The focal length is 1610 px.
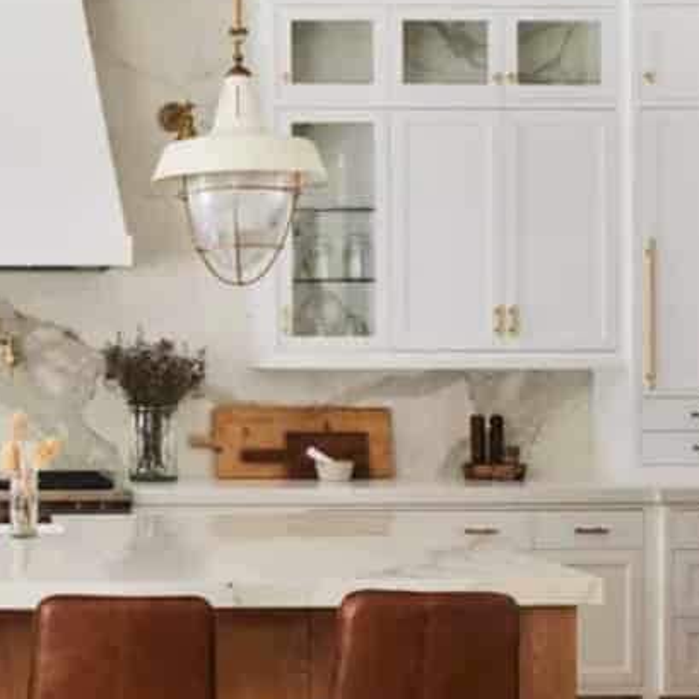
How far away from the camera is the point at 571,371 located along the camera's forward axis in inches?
254

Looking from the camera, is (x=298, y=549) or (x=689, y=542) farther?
(x=689, y=542)

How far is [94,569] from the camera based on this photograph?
3.23m

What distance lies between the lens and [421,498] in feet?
19.1

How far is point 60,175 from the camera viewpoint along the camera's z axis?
5.79m

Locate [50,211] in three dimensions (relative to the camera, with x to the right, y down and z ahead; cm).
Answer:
(-107, -49, 576)

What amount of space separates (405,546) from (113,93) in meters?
3.21

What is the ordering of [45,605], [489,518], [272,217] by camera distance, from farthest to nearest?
[489,518] > [272,217] > [45,605]

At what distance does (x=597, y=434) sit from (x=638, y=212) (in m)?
0.93

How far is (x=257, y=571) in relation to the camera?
3.22 m

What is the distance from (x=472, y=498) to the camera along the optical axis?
5.81 m

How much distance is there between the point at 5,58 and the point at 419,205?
160cm

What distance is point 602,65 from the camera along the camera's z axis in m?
6.15

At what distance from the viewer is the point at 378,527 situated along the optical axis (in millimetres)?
4041

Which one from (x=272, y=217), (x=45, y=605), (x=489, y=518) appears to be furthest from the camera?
(x=489, y=518)

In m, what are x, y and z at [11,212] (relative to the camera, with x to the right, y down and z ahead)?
(-1.21, -0.49, 5.75)

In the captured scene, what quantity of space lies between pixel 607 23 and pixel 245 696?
3540mm

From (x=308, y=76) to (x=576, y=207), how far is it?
112 cm

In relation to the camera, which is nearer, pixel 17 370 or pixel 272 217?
pixel 272 217

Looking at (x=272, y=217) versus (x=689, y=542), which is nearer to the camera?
(x=272, y=217)

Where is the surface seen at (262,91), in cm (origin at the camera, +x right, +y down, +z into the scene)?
(-33, -96, 606)

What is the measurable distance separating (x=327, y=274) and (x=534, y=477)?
1201 millimetres

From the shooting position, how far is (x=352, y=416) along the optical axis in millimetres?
6332
